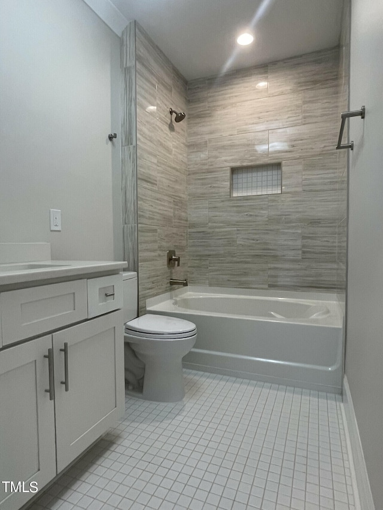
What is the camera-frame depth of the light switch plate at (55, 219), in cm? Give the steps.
Edge pixels: (55, 209), (55, 231)
True size across the line of sight ≈ 12.3 cm
Size in pixels = 231 − 209 = 22 px
Focal length ≈ 310 px
Depth = focal length × true size / size in pixels = 310 × 12.3 / 22 = 173.3 cm
